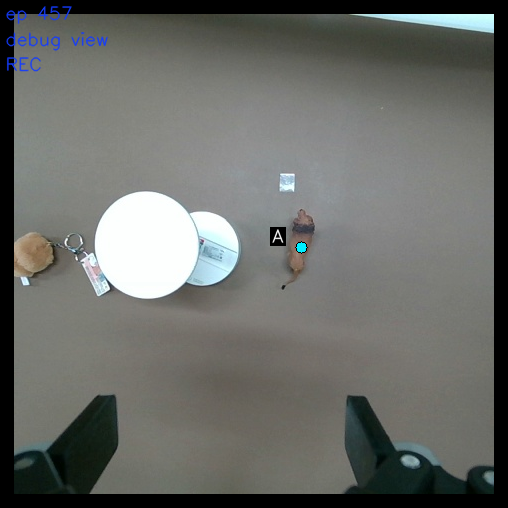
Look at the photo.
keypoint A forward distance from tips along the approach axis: 43.2 cm
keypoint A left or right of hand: Right
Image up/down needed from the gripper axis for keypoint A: Up
